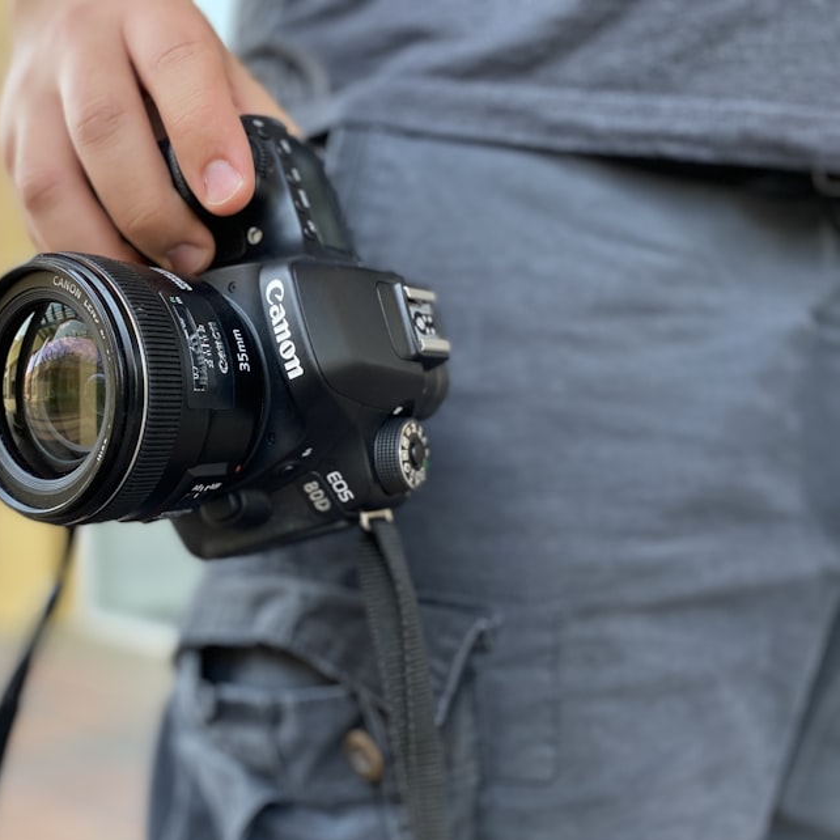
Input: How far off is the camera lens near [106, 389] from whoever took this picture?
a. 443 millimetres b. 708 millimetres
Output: a.
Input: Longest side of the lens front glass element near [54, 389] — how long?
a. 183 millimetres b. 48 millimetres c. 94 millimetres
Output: b.
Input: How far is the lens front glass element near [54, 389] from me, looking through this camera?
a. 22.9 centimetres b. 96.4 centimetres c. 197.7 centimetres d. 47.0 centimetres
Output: d.
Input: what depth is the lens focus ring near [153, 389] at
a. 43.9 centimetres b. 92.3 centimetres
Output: a.
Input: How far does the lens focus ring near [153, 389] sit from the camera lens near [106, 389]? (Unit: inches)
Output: 0.5 inches
